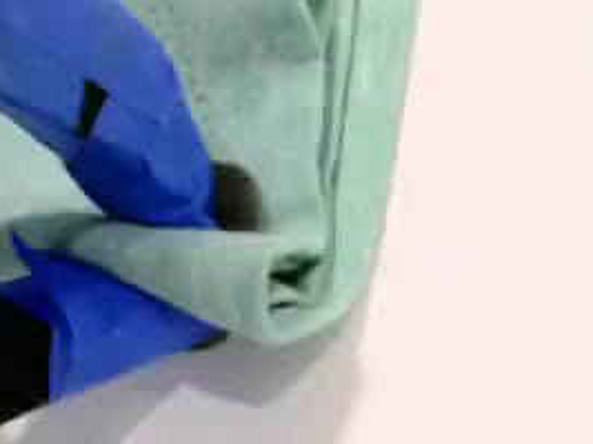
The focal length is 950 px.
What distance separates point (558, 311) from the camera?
123mm

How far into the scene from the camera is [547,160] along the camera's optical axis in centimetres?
13.1

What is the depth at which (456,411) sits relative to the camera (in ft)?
0.41

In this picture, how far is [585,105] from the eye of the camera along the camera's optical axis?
0.430ft

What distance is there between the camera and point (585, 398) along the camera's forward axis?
4.64 inches

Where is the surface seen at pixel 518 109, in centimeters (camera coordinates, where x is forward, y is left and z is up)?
(13.6, -3.1, 1.7)

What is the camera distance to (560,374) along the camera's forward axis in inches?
4.74

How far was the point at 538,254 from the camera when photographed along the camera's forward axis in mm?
127

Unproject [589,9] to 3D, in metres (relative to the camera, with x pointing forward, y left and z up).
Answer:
(0.136, -0.040, 0.032)

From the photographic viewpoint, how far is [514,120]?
5.36 inches

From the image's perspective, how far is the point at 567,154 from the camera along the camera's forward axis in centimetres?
13.0

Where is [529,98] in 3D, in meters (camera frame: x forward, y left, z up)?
(0.136, -0.033, 0.019)
